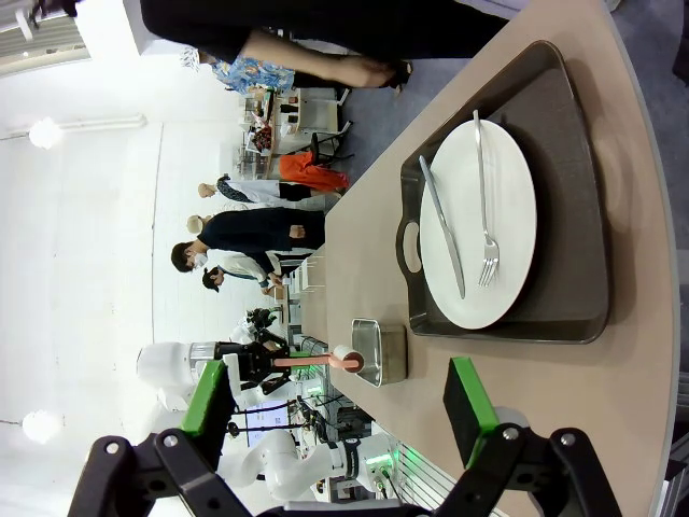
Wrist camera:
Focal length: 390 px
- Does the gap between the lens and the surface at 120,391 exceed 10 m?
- No
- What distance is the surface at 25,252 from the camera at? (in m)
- 3.41 m
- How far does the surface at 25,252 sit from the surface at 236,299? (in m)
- 2.67 m
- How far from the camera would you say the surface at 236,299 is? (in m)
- 4.39 m
